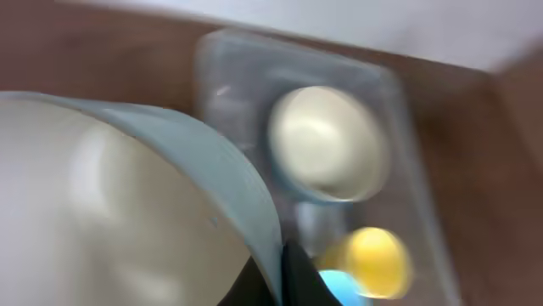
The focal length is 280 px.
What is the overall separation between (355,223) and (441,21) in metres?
0.509

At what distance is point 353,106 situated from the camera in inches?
16.11

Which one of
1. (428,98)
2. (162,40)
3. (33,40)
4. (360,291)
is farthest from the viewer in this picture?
(428,98)

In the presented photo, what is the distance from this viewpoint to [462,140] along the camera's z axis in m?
0.646

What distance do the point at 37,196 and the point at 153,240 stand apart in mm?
50

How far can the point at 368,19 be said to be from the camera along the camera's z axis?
576 millimetres

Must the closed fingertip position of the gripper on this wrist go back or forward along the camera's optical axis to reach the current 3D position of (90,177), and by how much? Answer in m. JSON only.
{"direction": "forward", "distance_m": 0.024}

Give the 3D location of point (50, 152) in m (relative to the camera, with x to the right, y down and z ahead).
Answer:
(-0.086, 0.000, 0.106)

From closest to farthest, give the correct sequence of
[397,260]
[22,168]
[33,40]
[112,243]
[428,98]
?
[22,168]
[112,243]
[397,260]
[33,40]
[428,98]

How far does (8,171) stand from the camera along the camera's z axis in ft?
0.329

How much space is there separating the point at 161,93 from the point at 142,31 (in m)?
0.115

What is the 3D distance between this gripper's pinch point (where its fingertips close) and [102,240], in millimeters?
86

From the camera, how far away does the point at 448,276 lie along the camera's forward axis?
47.3cm

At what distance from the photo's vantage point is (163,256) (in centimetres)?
13.3

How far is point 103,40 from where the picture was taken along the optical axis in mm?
398

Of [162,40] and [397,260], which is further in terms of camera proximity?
[162,40]

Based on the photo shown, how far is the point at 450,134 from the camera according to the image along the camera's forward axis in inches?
25.01

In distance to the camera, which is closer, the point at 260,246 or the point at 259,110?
the point at 260,246

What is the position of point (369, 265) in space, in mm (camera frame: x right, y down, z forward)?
(129, 150, 368)

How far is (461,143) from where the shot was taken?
2.094 ft

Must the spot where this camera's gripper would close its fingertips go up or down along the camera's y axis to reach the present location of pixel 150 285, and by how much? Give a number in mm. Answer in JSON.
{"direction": "down", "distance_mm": 29}

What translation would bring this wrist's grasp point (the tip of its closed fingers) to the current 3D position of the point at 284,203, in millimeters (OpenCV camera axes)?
(17, 40, 313)

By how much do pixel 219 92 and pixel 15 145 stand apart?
0.354 m

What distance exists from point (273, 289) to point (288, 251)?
0.71 inches

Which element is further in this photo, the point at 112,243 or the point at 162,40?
the point at 162,40

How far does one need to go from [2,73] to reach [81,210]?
0.345 metres

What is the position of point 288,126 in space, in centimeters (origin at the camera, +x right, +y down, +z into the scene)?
(2.1, -3.9, 39.5)
